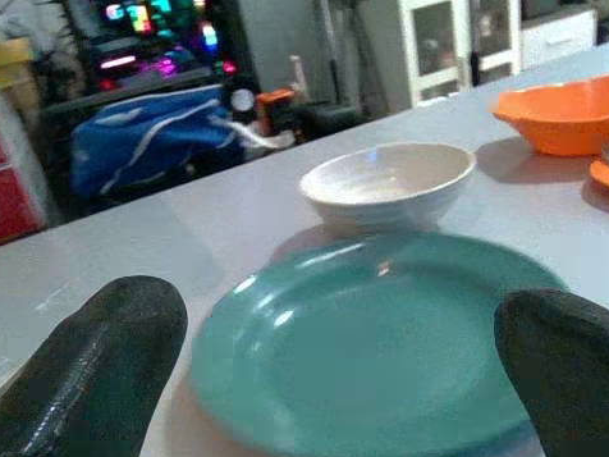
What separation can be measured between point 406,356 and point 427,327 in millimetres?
30

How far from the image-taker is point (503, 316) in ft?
0.328

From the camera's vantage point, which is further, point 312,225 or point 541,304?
point 312,225

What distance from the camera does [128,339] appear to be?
0.077 m

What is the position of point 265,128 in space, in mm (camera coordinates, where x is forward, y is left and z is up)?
(962, 70, 180)

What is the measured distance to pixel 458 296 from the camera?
13.68 inches

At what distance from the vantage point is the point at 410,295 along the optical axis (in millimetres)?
363

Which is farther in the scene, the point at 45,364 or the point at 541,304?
the point at 541,304

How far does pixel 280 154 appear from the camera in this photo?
0.868 metres

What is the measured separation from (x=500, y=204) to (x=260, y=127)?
0.571 metres

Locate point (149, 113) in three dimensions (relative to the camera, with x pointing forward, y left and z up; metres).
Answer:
(0.879, 0.259, 0.191)

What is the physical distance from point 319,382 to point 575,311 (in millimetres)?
235

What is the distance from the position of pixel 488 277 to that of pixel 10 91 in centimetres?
103.2

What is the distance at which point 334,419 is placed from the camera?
0.271 metres

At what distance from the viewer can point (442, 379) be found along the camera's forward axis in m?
0.283

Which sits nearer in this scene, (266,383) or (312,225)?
(266,383)

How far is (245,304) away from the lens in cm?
35.8

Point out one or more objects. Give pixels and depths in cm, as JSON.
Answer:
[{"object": "teal plate", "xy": [378, 347], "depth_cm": 32.0}]
